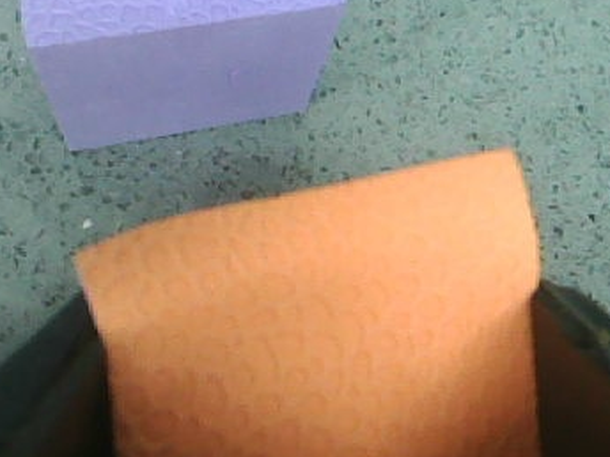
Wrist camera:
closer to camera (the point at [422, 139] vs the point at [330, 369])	The point at [330, 369]
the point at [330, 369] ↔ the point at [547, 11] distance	16.4 centimeters
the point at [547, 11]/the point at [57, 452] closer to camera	The point at [57, 452]
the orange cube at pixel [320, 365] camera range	10.8 centimeters
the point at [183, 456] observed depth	10.6 centimeters
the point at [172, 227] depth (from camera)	10.7 centimeters
